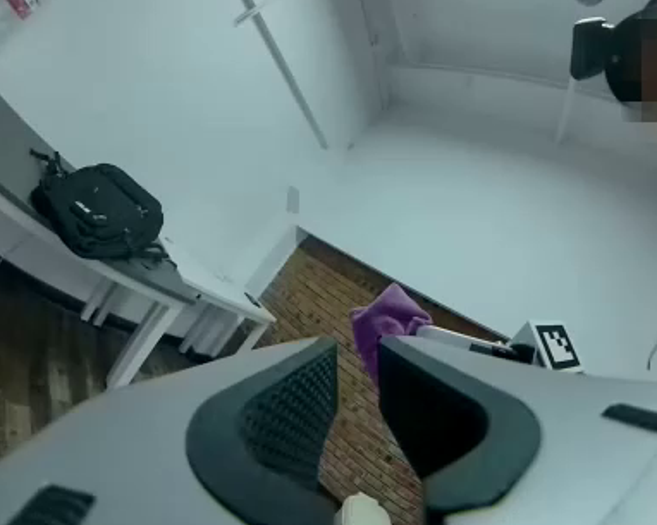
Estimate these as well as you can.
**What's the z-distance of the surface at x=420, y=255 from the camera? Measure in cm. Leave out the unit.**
164

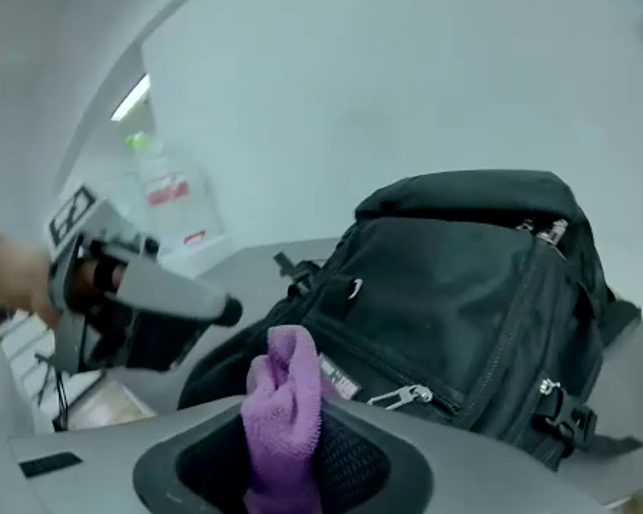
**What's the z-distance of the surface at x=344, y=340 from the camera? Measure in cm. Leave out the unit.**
19

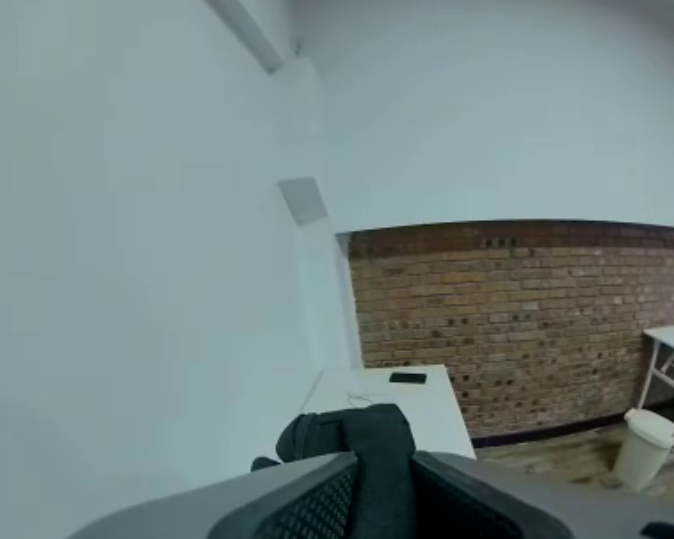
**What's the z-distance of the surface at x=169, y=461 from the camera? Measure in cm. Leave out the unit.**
38

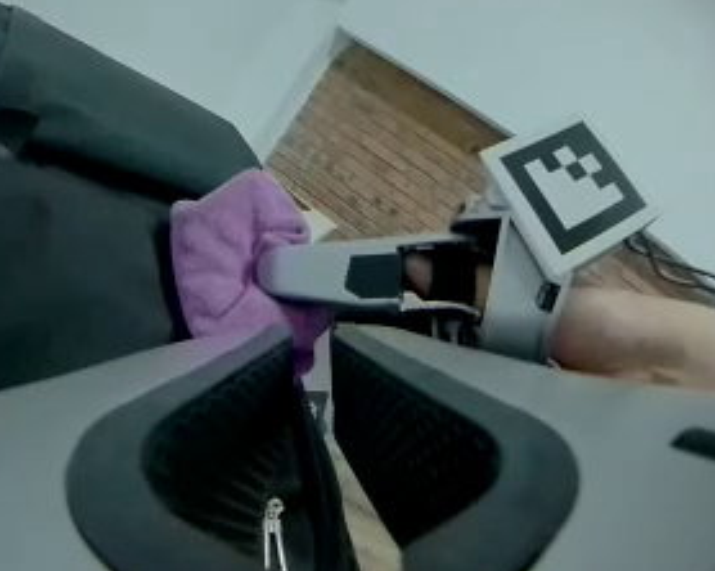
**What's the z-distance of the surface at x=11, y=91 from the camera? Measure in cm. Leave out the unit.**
14

